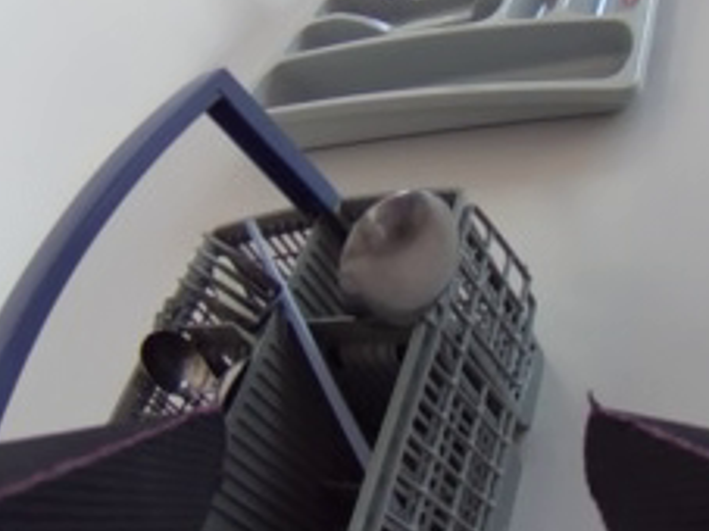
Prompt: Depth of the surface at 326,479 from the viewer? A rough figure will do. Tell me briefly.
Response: 30 cm.

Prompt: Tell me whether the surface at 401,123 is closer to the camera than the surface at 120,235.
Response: Yes

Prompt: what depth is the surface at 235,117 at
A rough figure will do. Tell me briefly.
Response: 28 cm or so.

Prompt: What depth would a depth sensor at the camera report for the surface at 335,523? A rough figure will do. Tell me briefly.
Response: That's 30 cm.

